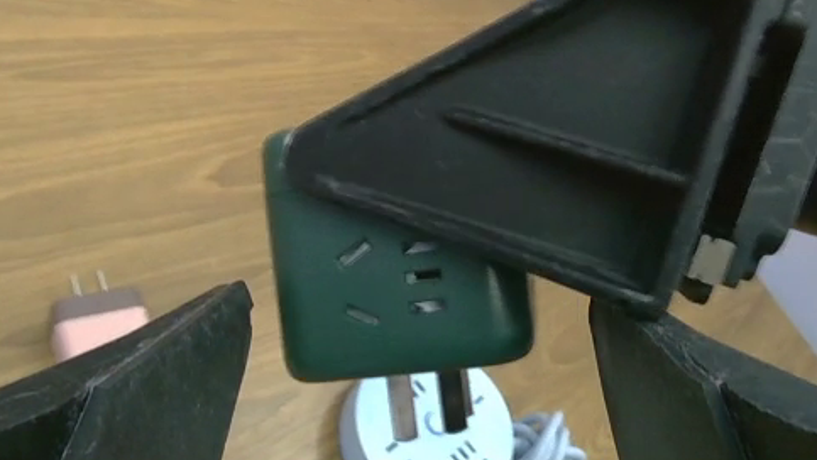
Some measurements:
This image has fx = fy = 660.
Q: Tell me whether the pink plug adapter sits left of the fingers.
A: Yep.
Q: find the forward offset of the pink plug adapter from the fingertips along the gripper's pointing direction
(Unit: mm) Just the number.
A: 82
